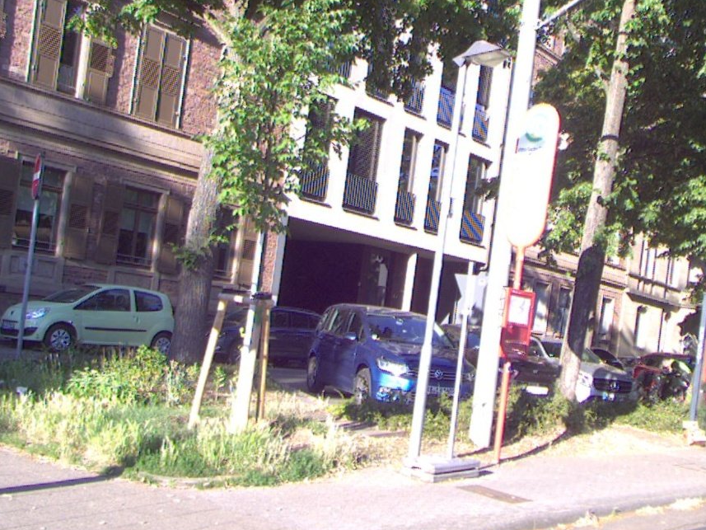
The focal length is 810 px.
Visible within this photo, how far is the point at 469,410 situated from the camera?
10.9 m

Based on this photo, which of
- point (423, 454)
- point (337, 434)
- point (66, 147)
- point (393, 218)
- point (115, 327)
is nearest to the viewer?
point (337, 434)

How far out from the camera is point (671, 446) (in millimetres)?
12689

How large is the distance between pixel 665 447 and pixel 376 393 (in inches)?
186

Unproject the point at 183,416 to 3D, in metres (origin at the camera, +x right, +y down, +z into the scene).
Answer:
(-1.69, 1.46, 8.10)

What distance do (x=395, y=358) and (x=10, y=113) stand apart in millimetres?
11929

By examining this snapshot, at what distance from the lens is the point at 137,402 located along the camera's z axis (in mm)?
8219

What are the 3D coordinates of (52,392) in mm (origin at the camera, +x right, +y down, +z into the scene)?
(-3070, 1265, 8379)

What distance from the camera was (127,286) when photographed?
1737cm

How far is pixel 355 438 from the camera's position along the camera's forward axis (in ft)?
28.4

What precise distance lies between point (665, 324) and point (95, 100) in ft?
123

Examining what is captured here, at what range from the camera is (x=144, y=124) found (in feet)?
70.8

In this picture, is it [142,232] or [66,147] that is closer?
[66,147]

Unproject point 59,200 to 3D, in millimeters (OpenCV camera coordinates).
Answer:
(-7159, -1485, 20337)

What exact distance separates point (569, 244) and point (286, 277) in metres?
18.9

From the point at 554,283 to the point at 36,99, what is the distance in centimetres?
2427

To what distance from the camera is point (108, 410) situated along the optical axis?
7.70 metres

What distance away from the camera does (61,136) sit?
20001 millimetres

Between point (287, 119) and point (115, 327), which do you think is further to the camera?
point (115, 327)

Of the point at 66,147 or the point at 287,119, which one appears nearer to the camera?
the point at 287,119

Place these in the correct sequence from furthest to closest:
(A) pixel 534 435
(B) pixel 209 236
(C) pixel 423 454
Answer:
(B) pixel 209 236 > (A) pixel 534 435 > (C) pixel 423 454

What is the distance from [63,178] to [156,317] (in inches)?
196

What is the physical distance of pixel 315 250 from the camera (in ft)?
109
